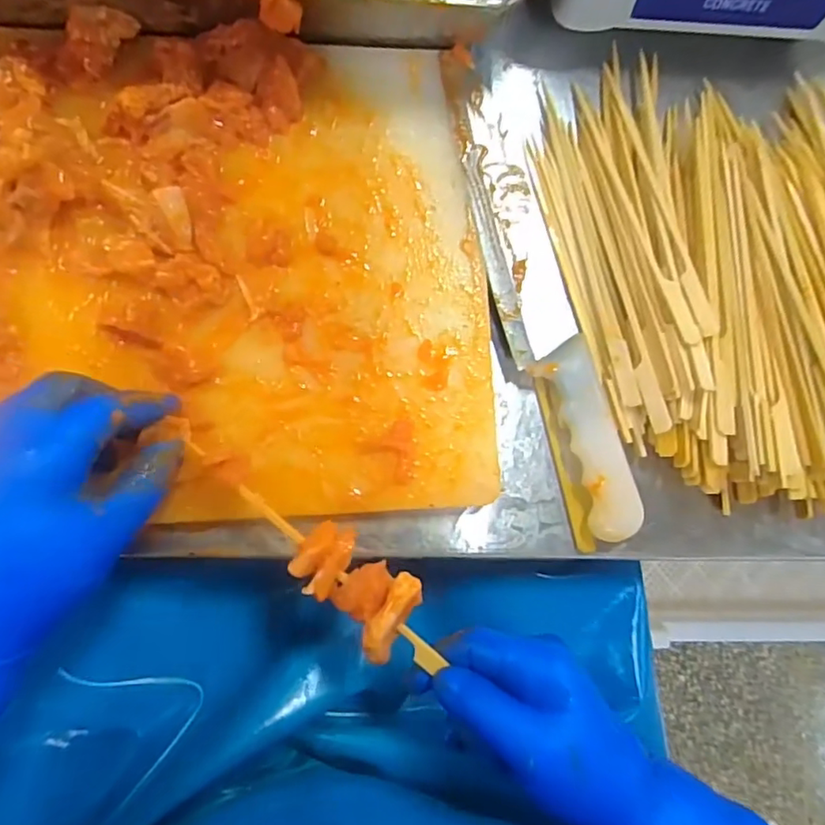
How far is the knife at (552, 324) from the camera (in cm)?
34.8
